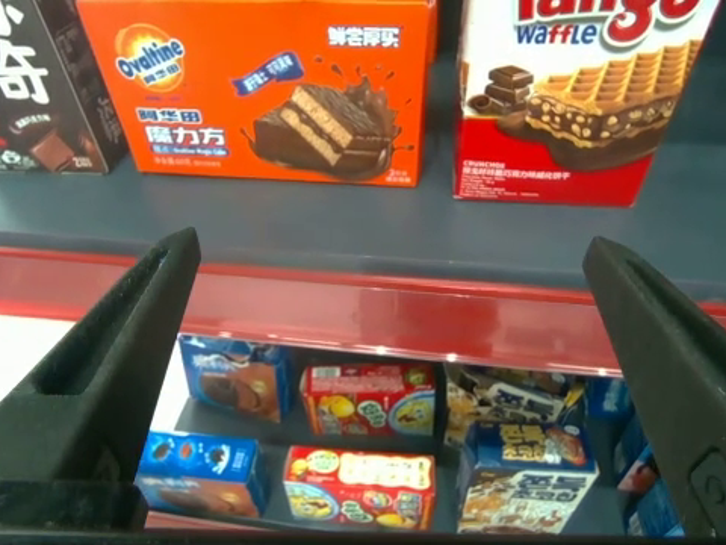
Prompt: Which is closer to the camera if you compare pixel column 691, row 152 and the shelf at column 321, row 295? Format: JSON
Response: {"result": "shelf at column 321, row 295"}

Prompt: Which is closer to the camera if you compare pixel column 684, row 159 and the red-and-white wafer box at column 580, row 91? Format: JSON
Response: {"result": "red-and-white wafer box at column 580, row 91"}

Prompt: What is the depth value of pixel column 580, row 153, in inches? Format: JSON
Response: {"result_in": 9.9}

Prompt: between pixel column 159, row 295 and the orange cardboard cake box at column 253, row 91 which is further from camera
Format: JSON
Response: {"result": "orange cardboard cake box at column 253, row 91"}

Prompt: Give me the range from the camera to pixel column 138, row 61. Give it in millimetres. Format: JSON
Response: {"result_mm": 257}

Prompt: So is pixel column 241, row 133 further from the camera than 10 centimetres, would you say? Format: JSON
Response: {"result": true}

